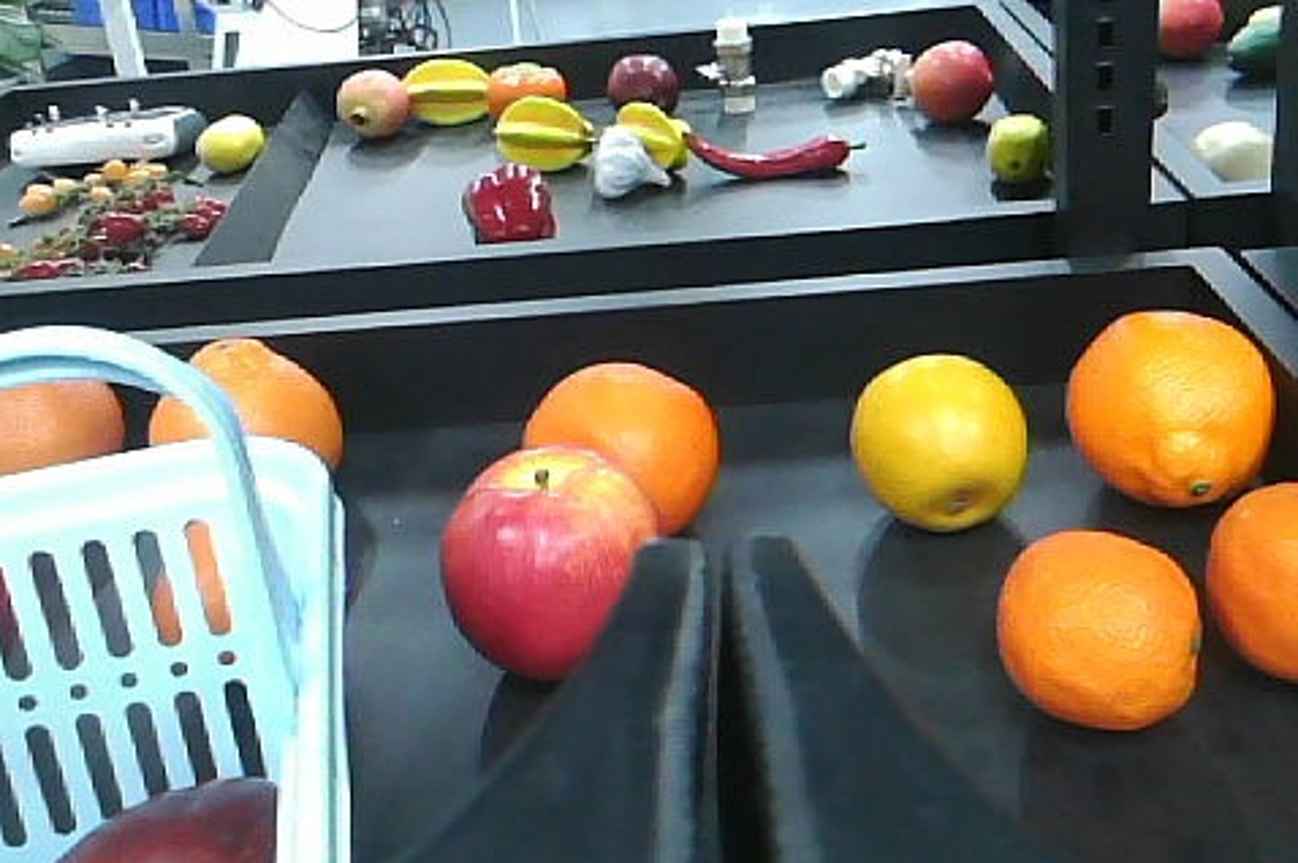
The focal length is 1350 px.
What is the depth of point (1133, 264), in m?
0.785
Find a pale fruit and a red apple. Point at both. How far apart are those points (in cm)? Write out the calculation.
Pale fruit: at (938, 424), depth ≈ 62.8 cm
Red apple: at (544, 533), depth ≈ 55.3 cm
Offset in the image plane ≈ 17.8 cm
Depth offset = 62.8 - 55.3 = 7.5 cm
Distance = √(offset in the image plane² + depth offset²) = √(17.8² + 7.5²) = 19.3 cm
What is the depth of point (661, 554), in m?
0.111
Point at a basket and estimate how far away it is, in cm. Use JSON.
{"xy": [25, 704], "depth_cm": 48.0}
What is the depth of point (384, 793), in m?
0.527
